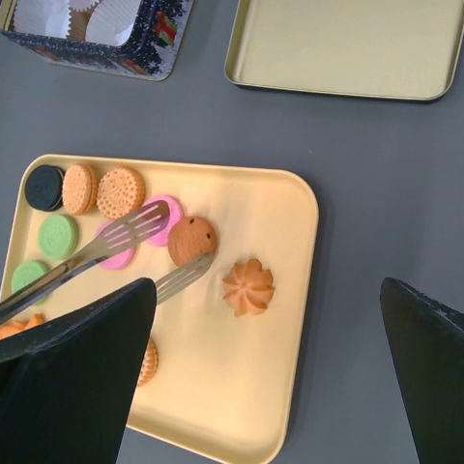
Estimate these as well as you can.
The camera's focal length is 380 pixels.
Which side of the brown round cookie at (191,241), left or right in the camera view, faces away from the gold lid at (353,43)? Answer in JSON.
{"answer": "left"}
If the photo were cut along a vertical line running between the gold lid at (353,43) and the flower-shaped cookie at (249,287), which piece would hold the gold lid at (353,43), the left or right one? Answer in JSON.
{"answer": "right"}
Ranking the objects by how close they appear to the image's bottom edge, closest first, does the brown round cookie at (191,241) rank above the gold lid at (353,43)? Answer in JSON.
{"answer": "yes"}
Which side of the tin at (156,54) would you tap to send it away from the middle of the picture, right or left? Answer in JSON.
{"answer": "right"}
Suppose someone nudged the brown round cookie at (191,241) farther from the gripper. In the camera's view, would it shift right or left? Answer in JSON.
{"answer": "left"}
